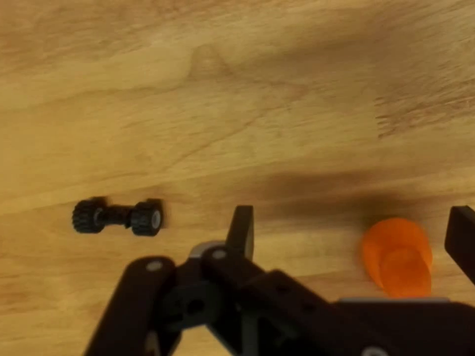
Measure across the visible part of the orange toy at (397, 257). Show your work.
Physical size ≈ 3.6 cm
Edge pixels: (362, 257), (432, 257)
Apparent size = 432 − 362 = 70 px
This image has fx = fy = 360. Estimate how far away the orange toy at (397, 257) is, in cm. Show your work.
Distance from the camera = focal length × physical size / apparent size = 360 × 3.6 / 70 = 18.5 cm
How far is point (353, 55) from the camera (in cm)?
18.7
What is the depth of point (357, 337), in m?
0.073
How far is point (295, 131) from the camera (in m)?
0.203
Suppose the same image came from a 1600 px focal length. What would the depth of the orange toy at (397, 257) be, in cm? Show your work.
Distance from the camera = focal length × physical size / apparent size = 1600 × 3.6 / 70 = 82.3 cm
